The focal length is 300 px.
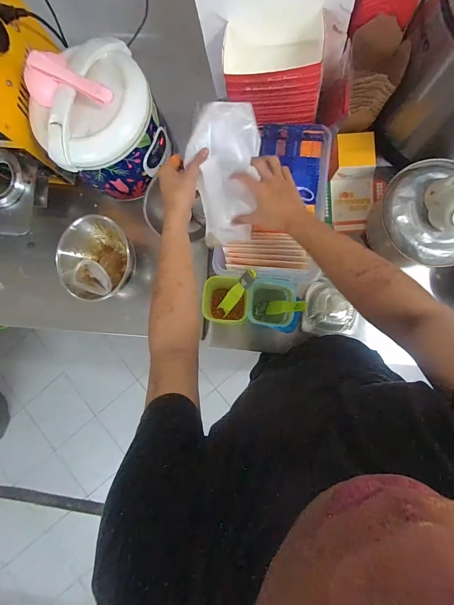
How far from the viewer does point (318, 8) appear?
55.2 cm

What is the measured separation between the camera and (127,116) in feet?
1.95

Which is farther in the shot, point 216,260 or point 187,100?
point 187,100

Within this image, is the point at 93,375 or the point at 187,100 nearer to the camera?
the point at 187,100

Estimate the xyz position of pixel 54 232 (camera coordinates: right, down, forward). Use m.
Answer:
(-0.515, -0.210, 0.890)

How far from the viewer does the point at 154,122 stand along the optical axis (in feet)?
2.05

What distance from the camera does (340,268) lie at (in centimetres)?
46.2

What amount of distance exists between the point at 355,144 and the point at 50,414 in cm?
188.9

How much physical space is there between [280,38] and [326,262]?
49.4cm

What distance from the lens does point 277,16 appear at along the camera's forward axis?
570 millimetres

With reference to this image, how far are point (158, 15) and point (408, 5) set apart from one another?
0.70 metres

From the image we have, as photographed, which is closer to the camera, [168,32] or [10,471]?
[168,32]

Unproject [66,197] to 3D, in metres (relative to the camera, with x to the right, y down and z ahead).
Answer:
(-0.474, -0.310, 0.879)

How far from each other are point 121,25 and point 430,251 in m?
1.08

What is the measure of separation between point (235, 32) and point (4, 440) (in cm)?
207.4

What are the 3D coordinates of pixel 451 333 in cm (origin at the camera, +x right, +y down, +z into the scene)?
(26.9, 3.7, 35.6)

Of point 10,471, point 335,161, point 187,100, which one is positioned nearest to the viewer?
point 335,161

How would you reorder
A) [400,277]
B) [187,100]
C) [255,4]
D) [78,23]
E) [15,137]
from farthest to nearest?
1. [187,100]
2. [78,23]
3. [15,137]
4. [255,4]
5. [400,277]

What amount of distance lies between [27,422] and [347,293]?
1.87 metres

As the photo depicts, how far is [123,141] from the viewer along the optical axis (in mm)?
598

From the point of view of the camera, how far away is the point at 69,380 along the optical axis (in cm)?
167.0

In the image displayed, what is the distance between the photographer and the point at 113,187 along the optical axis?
0.70 m

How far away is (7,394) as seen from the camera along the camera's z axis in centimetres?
168.0
